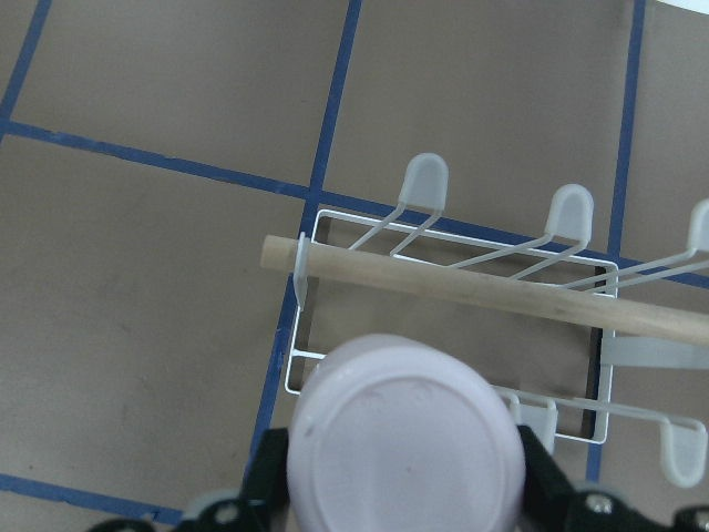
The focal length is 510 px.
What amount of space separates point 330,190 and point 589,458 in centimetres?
27.2

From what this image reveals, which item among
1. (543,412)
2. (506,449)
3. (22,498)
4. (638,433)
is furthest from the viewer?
(638,433)

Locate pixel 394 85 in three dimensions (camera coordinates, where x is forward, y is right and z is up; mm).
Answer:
(408, 27, 141)

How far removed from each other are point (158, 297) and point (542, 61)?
35.5 centimetres

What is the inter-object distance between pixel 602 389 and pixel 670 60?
0.285 metres

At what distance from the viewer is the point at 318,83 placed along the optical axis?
403 mm

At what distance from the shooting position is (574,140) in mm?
412

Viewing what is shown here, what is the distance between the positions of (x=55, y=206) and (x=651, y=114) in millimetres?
472

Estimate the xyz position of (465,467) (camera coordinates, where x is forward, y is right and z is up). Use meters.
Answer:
(0.134, 0.027, -0.053)

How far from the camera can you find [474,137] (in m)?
0.406

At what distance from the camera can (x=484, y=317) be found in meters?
0.380

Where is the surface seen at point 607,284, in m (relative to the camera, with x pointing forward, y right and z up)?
(0.392, 0.189, -0.017)

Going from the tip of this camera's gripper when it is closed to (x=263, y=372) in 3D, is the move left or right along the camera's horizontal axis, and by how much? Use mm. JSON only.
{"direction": "left", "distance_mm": 80}

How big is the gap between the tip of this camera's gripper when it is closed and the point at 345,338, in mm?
212

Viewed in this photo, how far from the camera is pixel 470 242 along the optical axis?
0.388m

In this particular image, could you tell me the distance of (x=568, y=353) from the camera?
381mm

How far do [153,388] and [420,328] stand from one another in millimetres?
192

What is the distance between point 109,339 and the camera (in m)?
0.356

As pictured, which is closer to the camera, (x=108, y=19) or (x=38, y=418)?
(x=38, y=418)

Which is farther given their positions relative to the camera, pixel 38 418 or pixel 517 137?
pixel 517 137

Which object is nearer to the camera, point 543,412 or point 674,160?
point 543,412

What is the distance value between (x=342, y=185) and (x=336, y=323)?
0.342ft

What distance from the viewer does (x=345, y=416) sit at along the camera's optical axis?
135mm

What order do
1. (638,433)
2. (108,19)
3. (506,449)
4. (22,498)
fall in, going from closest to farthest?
(506,449) → (22,498) → (638,433) → (108,19)

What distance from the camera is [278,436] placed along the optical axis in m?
0.147

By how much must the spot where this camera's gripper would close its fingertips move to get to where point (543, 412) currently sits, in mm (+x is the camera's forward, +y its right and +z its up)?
(58, 67, -4)

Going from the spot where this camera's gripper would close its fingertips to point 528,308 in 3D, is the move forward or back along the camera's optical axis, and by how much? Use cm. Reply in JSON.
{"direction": "forward", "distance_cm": 4.7}
